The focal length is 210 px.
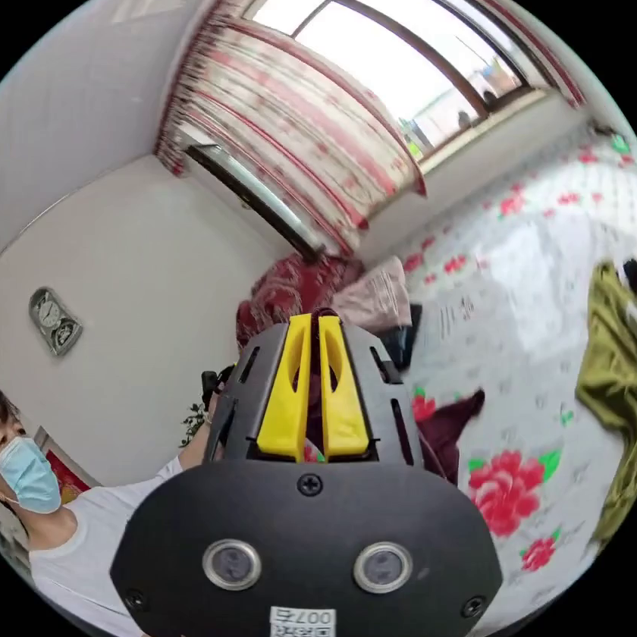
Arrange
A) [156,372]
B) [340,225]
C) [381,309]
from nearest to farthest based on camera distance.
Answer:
1. [381,309]
2. [156,372]
3. [340,225]

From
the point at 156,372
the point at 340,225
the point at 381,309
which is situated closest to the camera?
the point at 381,309

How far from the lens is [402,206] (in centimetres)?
206.3

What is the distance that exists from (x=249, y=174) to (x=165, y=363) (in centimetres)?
234.9

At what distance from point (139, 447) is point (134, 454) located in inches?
3.54

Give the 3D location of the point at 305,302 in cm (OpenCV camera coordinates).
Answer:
(-12.7, -16.6, 217.2)

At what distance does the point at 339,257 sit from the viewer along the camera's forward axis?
256.6 cm

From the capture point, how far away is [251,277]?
2783 mm

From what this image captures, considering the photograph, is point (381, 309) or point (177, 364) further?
point (177, 364)

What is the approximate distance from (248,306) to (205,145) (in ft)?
6.975

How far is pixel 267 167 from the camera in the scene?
210.4cm

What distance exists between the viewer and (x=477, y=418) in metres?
0.682

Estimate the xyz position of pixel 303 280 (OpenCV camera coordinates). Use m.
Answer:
(-0.160, -0.409, 2.303)

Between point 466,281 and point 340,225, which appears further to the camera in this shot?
point 340,225

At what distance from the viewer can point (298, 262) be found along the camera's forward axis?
95.12 inches

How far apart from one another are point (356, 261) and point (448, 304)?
1.511 meters

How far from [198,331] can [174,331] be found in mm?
262

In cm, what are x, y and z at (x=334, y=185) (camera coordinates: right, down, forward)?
(20.7, -151.0, 216.5)

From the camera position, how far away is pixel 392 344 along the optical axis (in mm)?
1146

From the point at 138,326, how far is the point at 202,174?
8.031 feet

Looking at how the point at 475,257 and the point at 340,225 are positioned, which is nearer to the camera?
the point at 475,257

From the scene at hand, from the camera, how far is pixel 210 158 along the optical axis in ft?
6.066

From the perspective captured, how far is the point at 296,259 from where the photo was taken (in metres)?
2.430
